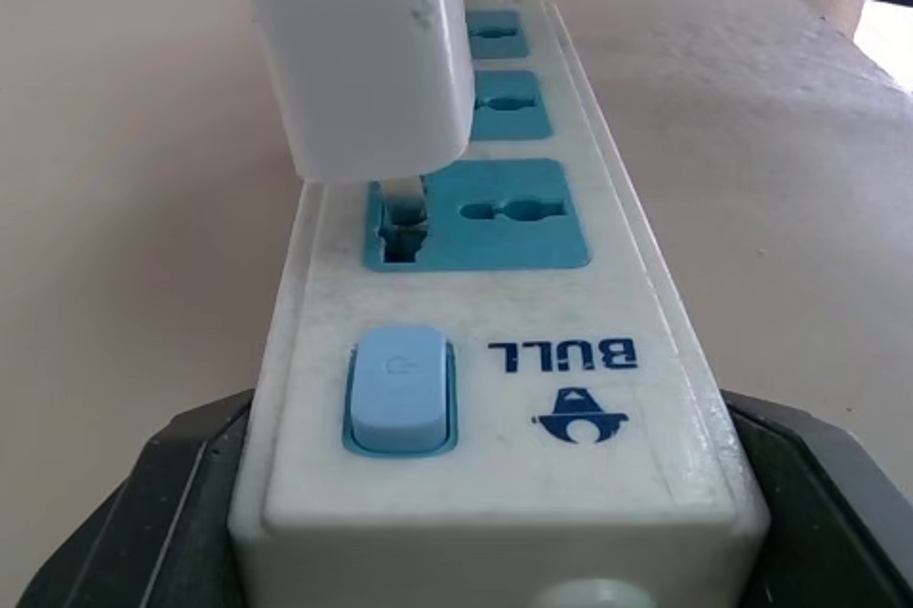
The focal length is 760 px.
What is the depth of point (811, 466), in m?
0.07
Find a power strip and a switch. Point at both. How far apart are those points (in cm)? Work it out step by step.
Power strip: pixel (588, 492), depth ≈ 7.9 cm
Switch: pixel (397, 387), depth ≈ 8.8 cm
Gap in the image plane ≈ 2.3 cm
Depth gap = 8.8 - 7.9 = 0.9 cm
Total distance = √(gap in the image plane² + depth gap²) = √(2.3² + 0.9²) = 2.5 cm
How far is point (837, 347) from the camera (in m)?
0.14
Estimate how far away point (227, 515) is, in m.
0.08
